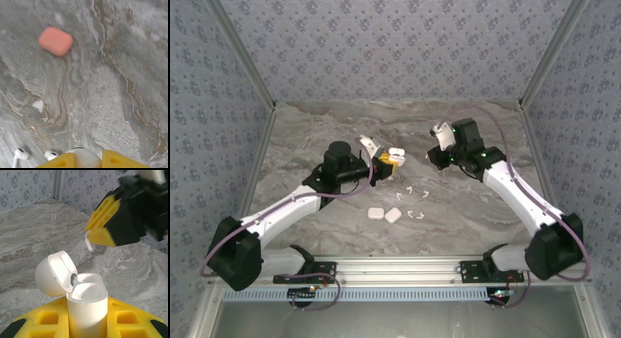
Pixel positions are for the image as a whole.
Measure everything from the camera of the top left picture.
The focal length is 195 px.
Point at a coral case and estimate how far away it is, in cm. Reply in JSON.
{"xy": [55, 41], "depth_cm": 34.1}
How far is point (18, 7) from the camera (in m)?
0.407
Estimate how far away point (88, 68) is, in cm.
33.5
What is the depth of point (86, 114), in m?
0.306
